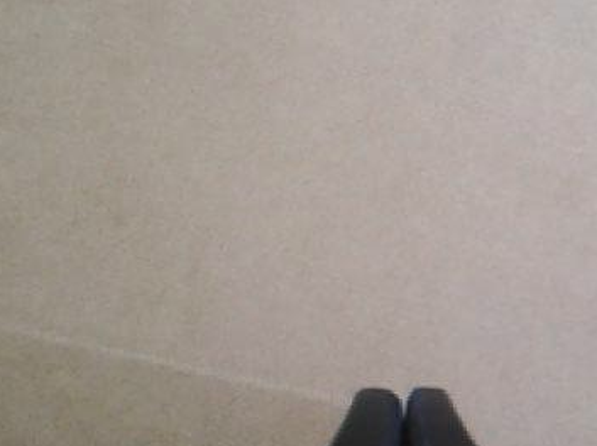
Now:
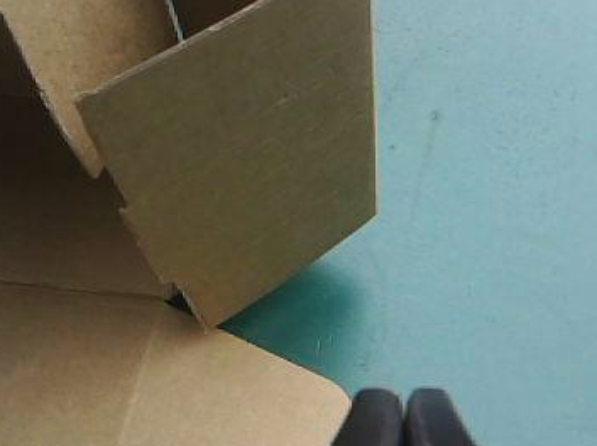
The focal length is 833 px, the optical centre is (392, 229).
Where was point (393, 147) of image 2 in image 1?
out of view
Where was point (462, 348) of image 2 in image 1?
out of view
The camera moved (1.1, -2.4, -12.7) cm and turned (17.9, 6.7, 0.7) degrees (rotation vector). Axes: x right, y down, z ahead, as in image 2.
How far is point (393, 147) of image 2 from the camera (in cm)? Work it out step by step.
In image 1: out of view, so can't triangulate
Estimated depth: about 48.7 cm
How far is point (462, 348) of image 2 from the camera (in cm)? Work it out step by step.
In image 1: out of view, so can't triangulate
Estimated depth: about 41.6 cm
